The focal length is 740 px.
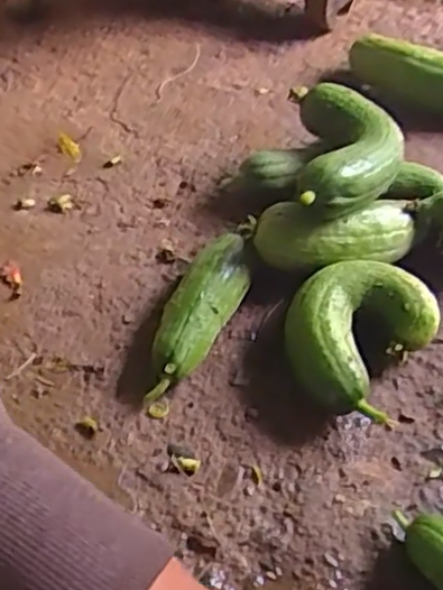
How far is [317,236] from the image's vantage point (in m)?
0.644

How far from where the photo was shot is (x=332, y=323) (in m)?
0.598

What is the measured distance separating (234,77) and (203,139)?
0.118 meters

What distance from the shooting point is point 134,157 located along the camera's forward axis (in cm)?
80.4

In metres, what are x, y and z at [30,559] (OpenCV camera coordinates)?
(-0.051, 0.070, 0.193)

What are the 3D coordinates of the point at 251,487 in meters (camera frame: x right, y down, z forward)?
(0.023, 0.147, 0.566)

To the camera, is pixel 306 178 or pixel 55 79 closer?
pixel 306 178

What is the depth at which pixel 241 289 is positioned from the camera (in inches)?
25.46

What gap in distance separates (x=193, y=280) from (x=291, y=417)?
0.456 feet

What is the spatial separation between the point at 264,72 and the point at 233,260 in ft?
1.149

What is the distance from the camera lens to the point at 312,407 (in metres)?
0.593

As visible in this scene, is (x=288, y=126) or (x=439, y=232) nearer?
(x=439, y=232)

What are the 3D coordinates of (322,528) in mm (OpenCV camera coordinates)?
(73, 171, 545)

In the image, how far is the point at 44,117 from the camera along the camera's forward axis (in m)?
0.844

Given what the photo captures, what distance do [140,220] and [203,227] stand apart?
6.4 centimetres

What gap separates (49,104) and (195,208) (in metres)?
0.243

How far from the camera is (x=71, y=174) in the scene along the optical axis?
0.779 m

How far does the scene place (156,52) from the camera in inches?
37.21

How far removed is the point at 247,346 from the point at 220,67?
417 millimetres

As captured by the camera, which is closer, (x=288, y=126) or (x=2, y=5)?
(x=288, y=126)

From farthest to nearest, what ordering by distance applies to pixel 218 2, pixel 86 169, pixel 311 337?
pixel 218 2, pixel 86 169, pixel 311 337

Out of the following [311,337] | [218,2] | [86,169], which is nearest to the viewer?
[311,337]

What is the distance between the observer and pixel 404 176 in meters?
0.722
